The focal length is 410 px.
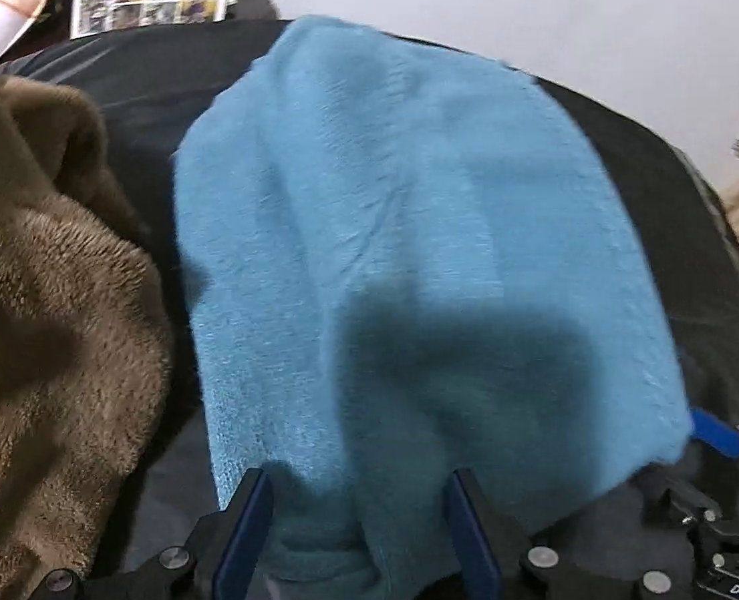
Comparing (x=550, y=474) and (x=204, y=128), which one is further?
(x=204, y=128)

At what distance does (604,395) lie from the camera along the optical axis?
12.1 cm

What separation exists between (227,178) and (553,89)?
445 millimetres

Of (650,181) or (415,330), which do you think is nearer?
(415,330)

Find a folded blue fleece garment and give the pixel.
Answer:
[419,252]

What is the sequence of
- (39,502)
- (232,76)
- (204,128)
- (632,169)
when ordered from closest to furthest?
(39,502), (204,128), (232,76), (632,169)

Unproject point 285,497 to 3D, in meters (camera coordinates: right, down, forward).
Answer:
(-0.025, 0.057, 0.109)

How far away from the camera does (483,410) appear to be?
0.390 feet

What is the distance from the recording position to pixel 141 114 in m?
0.198

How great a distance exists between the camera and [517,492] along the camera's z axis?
0.113 m

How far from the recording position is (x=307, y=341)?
0.126 metres

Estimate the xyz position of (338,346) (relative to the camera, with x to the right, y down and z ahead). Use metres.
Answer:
(-0.009, 0.013, 0.116)

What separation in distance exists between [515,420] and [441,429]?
0.082 ft

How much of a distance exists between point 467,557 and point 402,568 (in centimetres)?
3.2

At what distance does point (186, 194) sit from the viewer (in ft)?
0.520

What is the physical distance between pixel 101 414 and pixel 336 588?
0.093 m

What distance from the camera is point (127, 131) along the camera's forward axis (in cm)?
18.8

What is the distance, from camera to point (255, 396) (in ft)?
0.393
